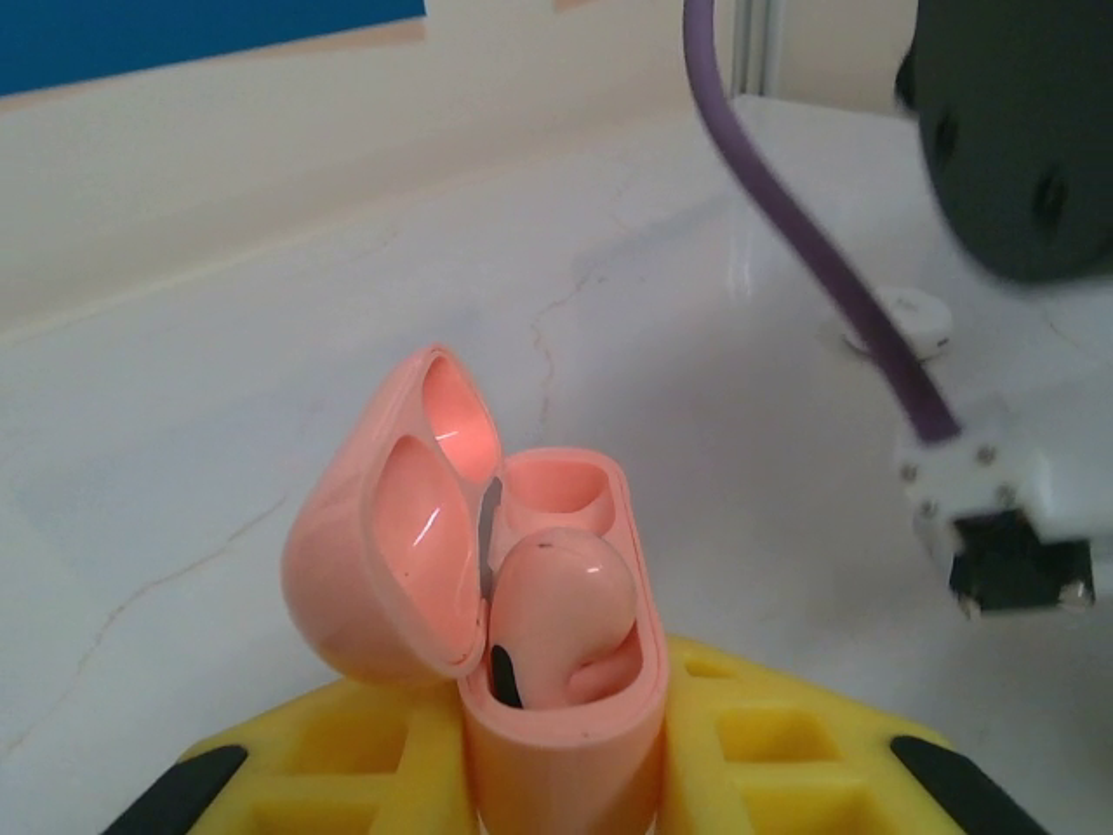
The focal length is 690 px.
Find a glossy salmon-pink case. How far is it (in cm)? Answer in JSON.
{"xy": [379, 561], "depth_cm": 5.8}
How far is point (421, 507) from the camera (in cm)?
7.7
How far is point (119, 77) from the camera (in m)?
0.437
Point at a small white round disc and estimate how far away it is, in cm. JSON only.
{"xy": [922, 317], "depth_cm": 32.1}
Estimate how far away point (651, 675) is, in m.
0.067
